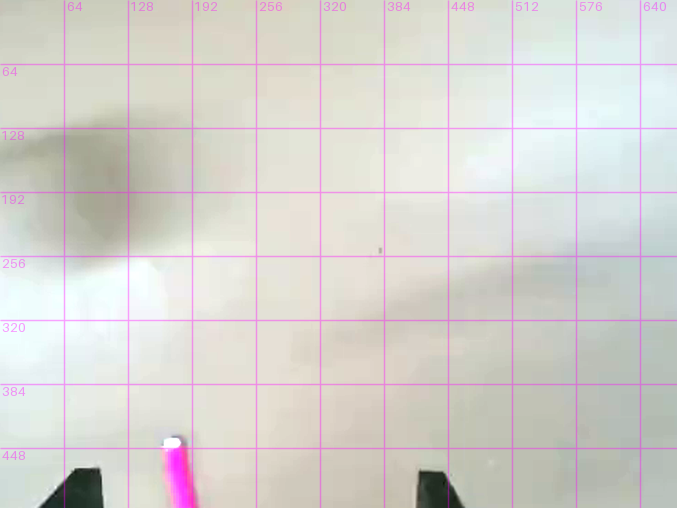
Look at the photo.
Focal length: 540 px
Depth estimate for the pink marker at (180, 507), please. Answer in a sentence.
The pink marker at (180, 507) sits about 47.6 centimeters away.
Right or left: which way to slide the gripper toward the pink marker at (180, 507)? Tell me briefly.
Easy: left.
